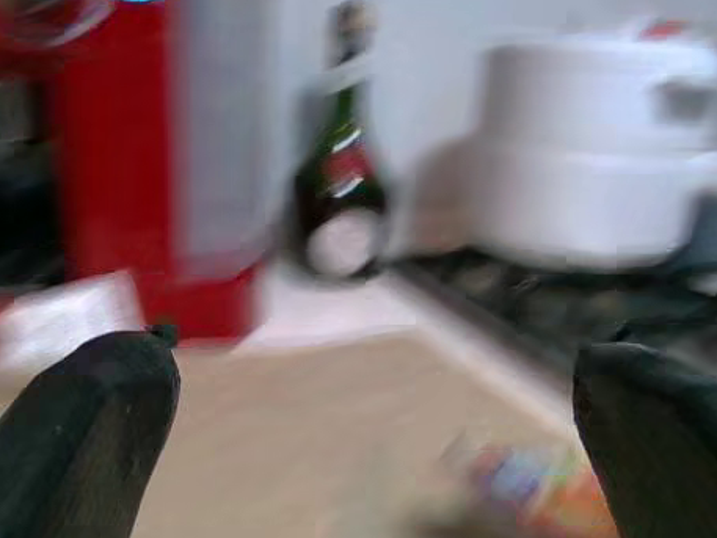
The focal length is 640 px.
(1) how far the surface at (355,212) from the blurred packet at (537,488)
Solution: About 34.5cm
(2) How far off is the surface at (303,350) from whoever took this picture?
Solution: About 41.7cm
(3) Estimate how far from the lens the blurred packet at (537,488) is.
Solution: About 22.2cm
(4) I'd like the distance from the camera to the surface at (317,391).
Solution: About 36.3cm
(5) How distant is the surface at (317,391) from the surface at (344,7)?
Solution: About 31.9cm
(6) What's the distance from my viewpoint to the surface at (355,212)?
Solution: About 53.8cm
